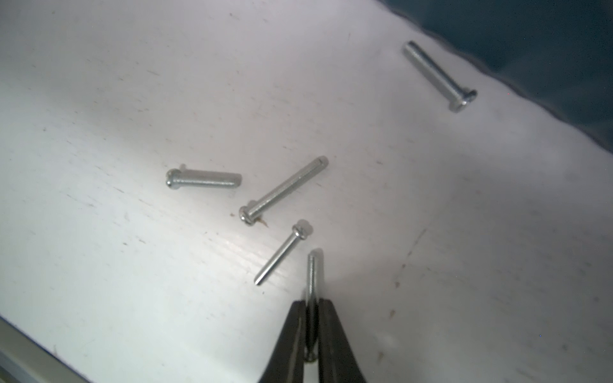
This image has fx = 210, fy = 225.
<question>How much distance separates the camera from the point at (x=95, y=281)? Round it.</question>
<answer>11 cm</answer>
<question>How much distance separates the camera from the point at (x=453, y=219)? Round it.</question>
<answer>8 cm</answer>
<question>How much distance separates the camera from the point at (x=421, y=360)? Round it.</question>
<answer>9 cm</answer>
